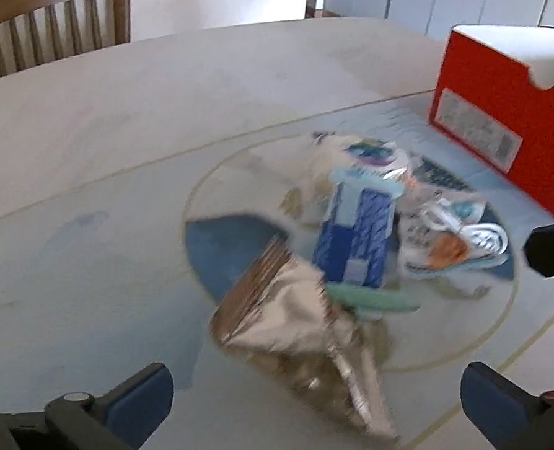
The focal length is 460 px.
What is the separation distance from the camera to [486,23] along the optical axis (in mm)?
1923

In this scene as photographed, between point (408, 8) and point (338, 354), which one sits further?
point (408, 8)

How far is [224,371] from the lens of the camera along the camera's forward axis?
8.89 inches

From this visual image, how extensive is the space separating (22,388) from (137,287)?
90 mm

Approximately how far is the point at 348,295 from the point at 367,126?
0.231 m

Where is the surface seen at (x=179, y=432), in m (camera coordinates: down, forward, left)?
(0.095, 0.198, 0.047)

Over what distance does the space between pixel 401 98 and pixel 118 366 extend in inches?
15.58

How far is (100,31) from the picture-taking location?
1021 millimetres

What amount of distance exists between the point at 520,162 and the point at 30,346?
0.392 meters

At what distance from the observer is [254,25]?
622mm

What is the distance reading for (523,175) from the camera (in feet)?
1.199

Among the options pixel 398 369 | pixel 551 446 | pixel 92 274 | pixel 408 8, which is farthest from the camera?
pixel 408 8

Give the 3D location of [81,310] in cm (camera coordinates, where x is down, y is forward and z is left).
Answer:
(4.6, 24.8, 11.2)

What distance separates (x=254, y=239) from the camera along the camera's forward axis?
0.300 meters

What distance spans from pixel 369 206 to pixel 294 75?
0.270 m

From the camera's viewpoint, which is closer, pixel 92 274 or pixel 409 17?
pixel 92 274

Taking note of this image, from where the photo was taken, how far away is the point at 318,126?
419 millimetres

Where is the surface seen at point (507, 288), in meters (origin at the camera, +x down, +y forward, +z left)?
(0.040, 0.279, -0.150)

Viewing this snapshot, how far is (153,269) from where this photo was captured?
27.5 cm

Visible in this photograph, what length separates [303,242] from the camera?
0.981 ft

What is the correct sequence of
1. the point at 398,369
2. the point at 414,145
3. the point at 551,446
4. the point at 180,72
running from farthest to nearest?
the point at 180,72 → the point at 414,145 → the point at 398,369 → the point at 551,446

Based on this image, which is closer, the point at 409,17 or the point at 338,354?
the point at 338,354

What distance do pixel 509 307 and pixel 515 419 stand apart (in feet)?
0.657
